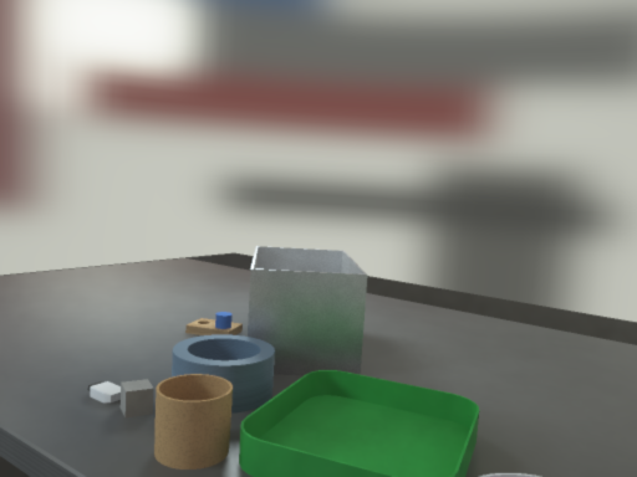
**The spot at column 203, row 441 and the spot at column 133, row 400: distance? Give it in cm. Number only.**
11.8

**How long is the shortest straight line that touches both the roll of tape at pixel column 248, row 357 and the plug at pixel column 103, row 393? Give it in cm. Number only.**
4.7

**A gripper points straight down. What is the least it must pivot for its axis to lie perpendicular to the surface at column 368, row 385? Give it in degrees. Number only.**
90

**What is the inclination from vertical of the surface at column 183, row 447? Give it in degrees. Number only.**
1

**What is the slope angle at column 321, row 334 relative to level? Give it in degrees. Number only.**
90

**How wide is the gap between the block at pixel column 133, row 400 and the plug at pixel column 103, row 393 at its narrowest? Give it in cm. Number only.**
1.2

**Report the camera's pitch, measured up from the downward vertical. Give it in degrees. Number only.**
84

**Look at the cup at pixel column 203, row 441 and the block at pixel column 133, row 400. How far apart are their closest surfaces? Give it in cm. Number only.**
5.4

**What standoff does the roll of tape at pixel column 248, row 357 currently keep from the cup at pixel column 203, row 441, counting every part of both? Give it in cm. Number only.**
4.5

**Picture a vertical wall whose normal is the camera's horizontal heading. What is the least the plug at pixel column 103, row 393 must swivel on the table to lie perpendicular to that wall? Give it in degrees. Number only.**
55

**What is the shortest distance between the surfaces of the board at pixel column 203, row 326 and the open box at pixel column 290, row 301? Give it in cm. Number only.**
1.4

